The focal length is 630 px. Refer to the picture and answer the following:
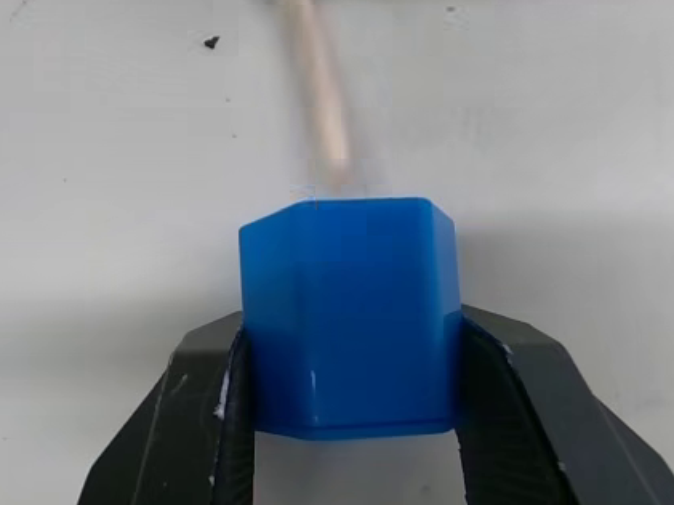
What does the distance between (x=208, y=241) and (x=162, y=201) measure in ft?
0.034

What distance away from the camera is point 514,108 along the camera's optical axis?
0.109 meters

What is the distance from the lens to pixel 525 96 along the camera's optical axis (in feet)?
0.358

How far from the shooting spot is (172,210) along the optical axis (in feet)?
0.335

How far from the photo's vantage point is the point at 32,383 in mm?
95

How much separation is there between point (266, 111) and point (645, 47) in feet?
0.217

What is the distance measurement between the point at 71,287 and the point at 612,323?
0.087m

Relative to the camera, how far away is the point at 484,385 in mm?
79

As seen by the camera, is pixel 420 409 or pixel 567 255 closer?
pixel 420 409

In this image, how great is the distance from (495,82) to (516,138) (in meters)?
0.010

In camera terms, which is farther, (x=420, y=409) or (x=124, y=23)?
(x=124, y=23)

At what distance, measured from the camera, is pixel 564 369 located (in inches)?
2.90

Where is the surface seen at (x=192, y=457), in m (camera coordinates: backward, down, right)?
(-0.062, 0.021, -0.015)

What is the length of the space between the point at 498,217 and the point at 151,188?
0.057 metres

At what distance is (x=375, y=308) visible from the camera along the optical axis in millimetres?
81

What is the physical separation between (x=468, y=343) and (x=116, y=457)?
1.83 inches

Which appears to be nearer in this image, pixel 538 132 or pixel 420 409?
pixel 420 409

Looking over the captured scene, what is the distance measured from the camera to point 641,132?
0.109 metres

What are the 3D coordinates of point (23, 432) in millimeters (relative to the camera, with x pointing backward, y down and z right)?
(-94, 28, -49)

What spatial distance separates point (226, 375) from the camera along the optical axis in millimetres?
74

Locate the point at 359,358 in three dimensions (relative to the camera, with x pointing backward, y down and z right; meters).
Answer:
(-0.080, 0.013, 0.003)
